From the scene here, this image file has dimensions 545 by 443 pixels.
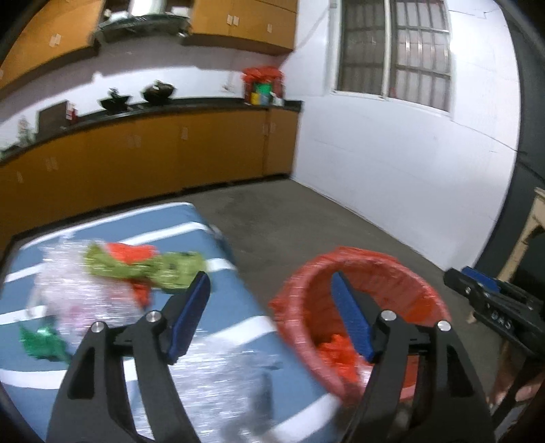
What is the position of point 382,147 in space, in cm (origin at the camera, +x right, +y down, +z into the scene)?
(81.2, -55.0, 130.7)

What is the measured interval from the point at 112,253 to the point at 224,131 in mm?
1603

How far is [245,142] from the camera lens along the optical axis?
5.802 feet

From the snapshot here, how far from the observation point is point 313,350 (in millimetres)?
198

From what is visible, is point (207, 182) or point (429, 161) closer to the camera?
point (429, 161)

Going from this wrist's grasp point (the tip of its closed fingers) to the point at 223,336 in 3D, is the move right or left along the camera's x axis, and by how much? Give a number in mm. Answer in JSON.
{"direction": "left", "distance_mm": 55}

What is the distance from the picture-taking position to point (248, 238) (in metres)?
1.278

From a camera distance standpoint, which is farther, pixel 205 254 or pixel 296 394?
pixel 205 254

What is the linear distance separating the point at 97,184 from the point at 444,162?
2.443 metres

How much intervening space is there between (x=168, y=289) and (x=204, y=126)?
1.565 meters

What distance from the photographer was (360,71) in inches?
55.65

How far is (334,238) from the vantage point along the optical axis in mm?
1348

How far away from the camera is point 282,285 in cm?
96.6

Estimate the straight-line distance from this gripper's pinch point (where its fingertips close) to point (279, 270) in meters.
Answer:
0.949

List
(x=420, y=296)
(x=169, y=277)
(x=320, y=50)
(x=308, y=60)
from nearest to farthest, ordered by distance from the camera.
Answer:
1. (x=169, y=277)
2. (x=420, y=296)
3. (x=320, y=50)
4. (x=308, y=60)

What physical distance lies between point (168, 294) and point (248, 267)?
81.7 centimetres

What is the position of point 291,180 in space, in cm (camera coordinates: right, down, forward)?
(22.3, -46.8, 225.5)

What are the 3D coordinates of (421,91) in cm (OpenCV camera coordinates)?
(114.3, -100.0, 103.5)

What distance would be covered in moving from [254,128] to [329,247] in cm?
122.7

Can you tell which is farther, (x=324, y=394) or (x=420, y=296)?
(x=420, y=296)

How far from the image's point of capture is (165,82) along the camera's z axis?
151.9cm

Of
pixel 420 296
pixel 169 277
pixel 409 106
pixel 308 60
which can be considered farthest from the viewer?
pixel 308 60

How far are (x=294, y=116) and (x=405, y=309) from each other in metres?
1.995

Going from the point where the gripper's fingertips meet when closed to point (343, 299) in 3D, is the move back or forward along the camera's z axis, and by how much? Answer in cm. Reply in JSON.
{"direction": "back", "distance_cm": 3.7}

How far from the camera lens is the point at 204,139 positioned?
5.111 ft

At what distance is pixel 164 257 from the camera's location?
291mm

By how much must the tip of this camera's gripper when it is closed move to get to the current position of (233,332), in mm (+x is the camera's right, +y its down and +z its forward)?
(-44, 94, 89)
